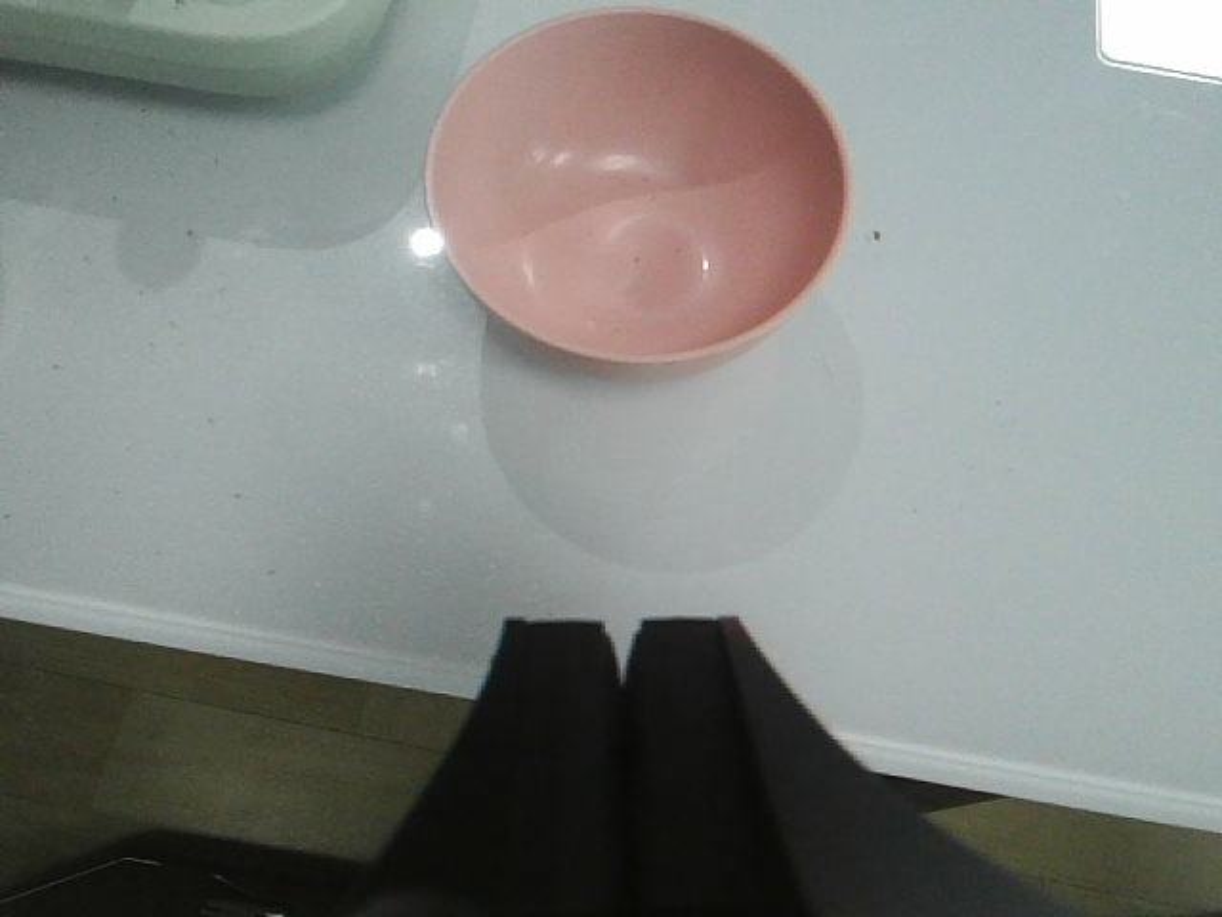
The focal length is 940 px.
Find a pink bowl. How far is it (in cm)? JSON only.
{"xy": [638, 176], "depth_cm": 35.6}
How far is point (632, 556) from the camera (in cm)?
31.3
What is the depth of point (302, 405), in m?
0.33
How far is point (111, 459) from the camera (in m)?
0.32
